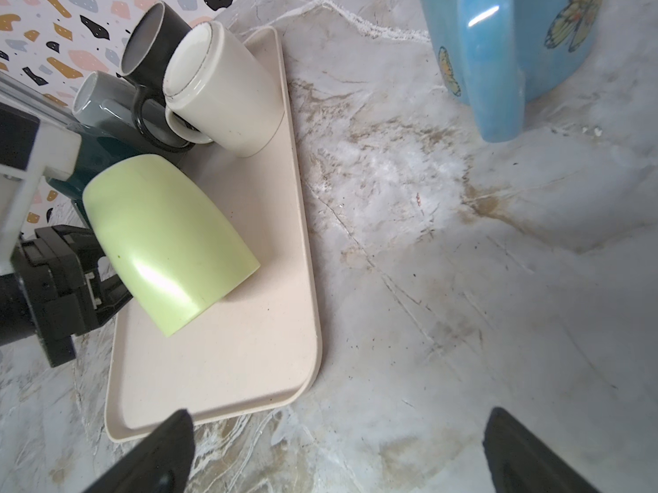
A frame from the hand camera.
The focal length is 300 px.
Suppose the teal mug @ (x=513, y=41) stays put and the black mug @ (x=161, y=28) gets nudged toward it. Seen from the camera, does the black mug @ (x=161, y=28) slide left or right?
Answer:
Right
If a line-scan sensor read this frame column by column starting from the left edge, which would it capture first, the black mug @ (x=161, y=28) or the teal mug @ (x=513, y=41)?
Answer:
The black mug
